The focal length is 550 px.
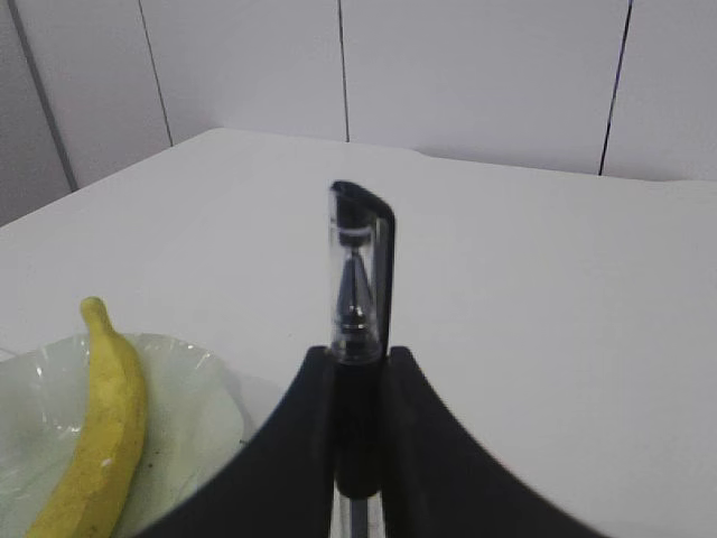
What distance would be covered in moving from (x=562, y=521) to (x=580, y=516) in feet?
1.050

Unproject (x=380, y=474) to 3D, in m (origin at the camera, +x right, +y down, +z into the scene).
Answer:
(0.004, 0.045, 0.109)

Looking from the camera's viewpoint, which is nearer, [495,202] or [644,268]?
[644,268]

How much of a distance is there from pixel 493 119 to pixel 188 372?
0.594m

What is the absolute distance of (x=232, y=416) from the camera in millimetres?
348

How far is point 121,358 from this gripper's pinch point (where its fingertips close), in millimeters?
321

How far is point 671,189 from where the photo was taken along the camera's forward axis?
706 millimetres

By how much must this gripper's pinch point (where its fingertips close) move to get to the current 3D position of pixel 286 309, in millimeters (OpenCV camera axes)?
(-71, 34, 410)

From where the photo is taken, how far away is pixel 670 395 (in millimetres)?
412

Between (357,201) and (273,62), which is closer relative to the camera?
(357,201)

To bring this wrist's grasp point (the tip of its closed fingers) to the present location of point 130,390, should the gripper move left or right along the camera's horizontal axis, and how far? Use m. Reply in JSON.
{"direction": "left", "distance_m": 0.158}

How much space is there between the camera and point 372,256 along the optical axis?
110mm

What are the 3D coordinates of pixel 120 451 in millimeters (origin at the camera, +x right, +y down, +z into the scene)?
(-153, 129, 353)

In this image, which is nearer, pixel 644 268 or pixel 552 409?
pixel 552 409

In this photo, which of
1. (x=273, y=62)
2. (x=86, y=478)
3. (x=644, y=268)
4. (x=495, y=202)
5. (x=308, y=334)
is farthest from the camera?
(x=273, y=62)

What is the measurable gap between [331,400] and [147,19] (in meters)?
1.111

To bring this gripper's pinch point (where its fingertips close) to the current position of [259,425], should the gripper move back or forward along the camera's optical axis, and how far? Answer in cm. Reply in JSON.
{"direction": "forward", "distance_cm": 28.8}

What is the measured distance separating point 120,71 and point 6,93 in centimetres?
27.5

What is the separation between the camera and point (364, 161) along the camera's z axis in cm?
85.9

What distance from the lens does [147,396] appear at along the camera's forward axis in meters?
0.400

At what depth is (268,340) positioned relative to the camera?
1.621ft

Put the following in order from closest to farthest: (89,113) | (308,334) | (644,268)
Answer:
(308,334)
(644,268)
(89,113)

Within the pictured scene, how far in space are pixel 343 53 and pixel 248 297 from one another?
48.9 centimetres

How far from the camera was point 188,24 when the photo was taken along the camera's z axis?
990mm

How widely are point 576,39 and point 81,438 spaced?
0.701 meters

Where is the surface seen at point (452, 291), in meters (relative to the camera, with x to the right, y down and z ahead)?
(0.090, 0.043, 0.542)

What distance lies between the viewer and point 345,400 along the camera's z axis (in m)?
0.111
